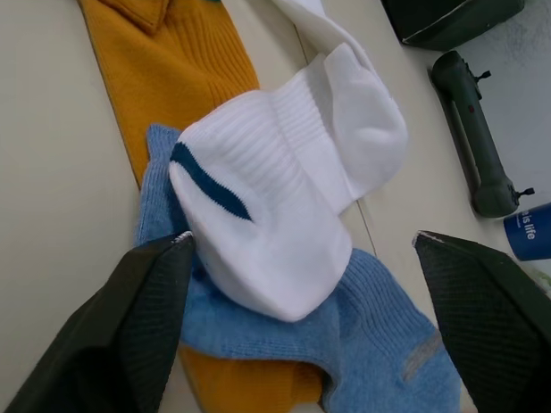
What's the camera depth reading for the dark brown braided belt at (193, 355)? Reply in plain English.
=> I'd need a view that shows the dark brown braided belt, and this one doesn't.
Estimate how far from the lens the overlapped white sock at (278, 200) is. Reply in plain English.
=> 12.6 cm from the camera.
